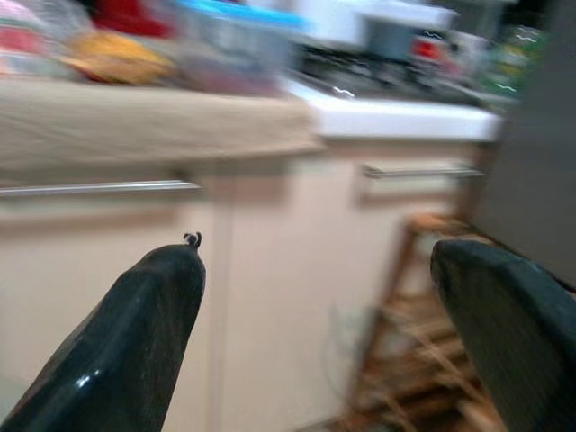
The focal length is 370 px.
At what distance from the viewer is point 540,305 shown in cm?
6.4

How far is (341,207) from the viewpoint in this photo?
1.779 ft

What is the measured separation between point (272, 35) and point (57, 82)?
0.22m

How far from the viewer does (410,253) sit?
61.3 cm

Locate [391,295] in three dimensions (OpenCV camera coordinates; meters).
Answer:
(0.184, 0.142, 0.667)

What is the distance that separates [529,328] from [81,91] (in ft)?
1.23

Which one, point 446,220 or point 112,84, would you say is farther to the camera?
point 446,220

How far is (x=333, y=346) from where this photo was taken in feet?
2.43

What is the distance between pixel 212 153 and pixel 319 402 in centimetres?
67.0

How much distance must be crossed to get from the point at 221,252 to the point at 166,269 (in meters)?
0.43

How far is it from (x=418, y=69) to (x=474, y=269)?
893 millimetres

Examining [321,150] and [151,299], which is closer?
[151,299]

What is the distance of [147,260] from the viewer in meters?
0.08

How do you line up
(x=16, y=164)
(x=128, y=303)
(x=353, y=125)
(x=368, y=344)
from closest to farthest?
(x=128, y=303)
(x=16, y=164)
(x=353, y=125)
(x=368, y=344)

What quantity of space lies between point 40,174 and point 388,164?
16.74 inches

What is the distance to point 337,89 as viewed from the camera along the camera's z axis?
51.8cm

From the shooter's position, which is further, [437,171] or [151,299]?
[437,171]

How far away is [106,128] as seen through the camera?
13.60 inches

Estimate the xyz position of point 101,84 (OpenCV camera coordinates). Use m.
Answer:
(-0.191, -0.135, 0.377)

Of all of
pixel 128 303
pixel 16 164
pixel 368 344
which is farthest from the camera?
pixel 368 344

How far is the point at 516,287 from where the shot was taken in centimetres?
7.0

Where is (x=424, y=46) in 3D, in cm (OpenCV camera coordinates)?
(32.4, -40.7, 87.8)

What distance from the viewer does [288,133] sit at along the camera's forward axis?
43.1 cm
